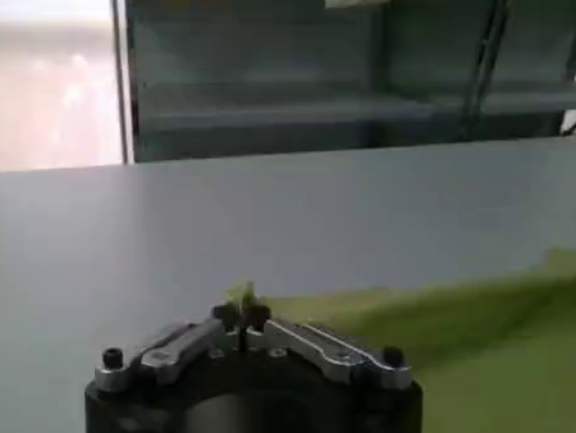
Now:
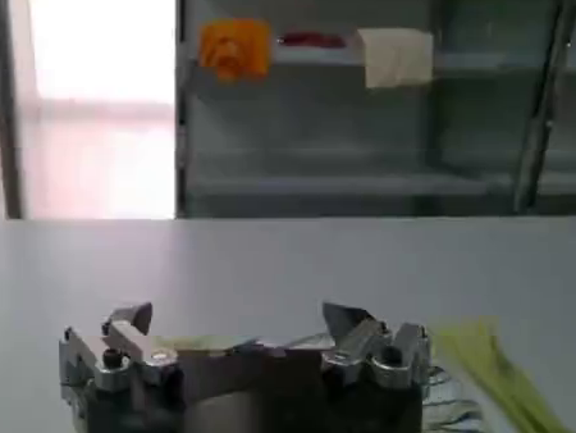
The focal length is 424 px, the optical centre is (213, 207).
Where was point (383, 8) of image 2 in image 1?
out of view
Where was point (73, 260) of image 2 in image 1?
[40, 224]
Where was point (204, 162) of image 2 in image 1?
[151, 93]
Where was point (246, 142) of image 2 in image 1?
[194, 70]
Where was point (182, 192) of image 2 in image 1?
[135, 129]
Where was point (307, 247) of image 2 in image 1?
[300, 189]
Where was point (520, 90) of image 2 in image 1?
[473, 8]
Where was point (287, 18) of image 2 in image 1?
out of view
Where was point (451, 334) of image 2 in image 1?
[478, 279]
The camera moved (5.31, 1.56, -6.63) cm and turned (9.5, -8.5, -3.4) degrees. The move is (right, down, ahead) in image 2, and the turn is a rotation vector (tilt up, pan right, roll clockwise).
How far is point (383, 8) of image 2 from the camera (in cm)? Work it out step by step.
Same point in image 1: out of view, so can't triangulate
Estimated depth ~ 148.0 cm
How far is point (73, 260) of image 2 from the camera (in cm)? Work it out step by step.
Same point in image 1: (40, 224)
Lens distortion: small
Corrected for the turn = (40, 224) rotated by (-9.5, 8.5, 3.4) degrees = (105, 285)
Parallax in x = 105 - 73 = 32 px
Pixels from centre = 105 - 213 = -108 px
Depth = (focal length * move right - pixels from centre * move ahead) / parallax = (424 * 5.31 - (-108) * (-6.63)) / 32 = (2251.44 - 716.04) / 32 = 1535.4 / 32 = 48.0 cm
